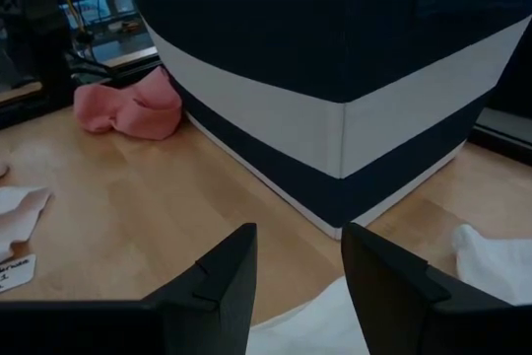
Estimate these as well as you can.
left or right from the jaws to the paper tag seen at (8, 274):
left
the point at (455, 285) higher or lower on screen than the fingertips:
lower
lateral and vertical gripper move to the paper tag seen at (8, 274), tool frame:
left by 26 centimeters, then down by 13 centimeters
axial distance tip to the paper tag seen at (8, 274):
15 centimeters
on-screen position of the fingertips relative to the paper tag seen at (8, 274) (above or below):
above
